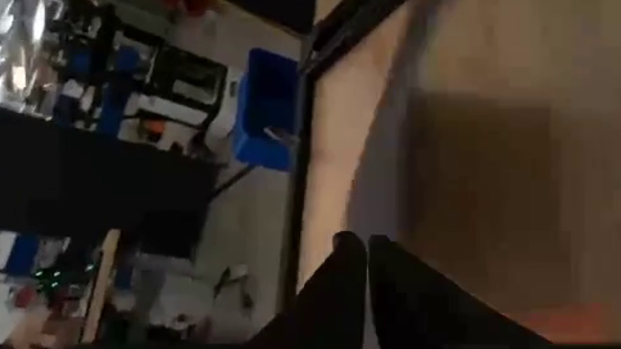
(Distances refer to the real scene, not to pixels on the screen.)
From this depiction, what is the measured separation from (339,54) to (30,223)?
2795mm

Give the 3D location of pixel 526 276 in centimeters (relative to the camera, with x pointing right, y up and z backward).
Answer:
(14.6, -6.9, -27.3)

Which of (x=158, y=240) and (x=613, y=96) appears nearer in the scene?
(x=613, y=96)

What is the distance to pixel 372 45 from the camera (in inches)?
21.15

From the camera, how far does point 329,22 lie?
0.62 m

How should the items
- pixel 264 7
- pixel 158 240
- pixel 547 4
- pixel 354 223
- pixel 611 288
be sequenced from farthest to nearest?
pixel 158 240, pixel 264 7, pixel 354 223, pixel 547 4, pixel 611 288

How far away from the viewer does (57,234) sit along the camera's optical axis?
8.926 feet

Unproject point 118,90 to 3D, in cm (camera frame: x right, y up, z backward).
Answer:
(-167.9, 73.6, -370.8)

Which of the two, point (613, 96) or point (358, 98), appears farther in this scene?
point (358, 98)

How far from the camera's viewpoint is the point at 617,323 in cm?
21.8

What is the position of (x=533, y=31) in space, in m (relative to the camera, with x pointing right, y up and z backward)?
(0.177, 0.114, -0.321)

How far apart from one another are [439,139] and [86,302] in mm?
2346

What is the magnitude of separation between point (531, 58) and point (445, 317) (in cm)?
31.7

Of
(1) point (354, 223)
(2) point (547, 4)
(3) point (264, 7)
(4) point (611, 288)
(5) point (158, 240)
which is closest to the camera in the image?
(4) point (611, 288)

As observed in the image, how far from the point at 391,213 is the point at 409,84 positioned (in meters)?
0.14

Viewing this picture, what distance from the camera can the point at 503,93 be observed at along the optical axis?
332mm

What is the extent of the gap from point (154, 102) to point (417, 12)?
3.69 m

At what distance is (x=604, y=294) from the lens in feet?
0.75

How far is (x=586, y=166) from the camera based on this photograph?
257 millimetres

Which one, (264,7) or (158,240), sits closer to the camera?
(264,7)

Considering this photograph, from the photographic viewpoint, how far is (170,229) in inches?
121.76

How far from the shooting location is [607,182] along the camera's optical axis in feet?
0.80

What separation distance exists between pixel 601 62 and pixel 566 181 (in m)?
0.08
